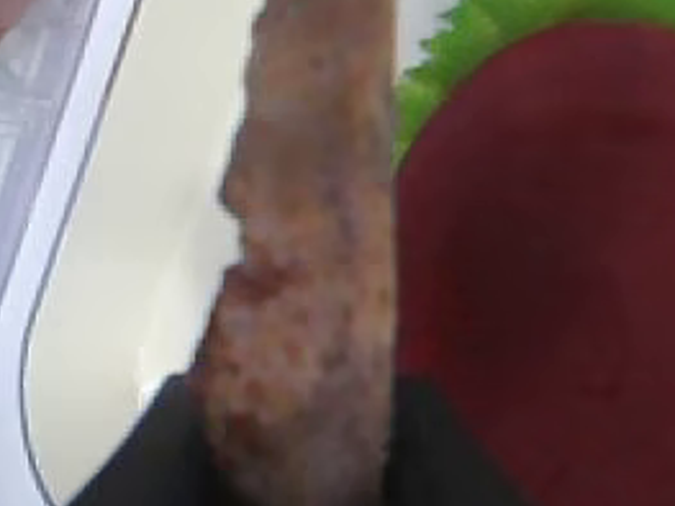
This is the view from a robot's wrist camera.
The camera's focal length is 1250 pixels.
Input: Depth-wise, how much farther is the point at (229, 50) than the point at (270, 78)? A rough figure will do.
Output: 14 cm behind.
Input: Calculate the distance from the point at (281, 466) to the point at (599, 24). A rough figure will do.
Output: I get 8 cm.
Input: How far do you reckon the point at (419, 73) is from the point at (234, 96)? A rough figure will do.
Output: 7 cm or so.
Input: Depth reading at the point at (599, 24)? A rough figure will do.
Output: Around 16 cm.
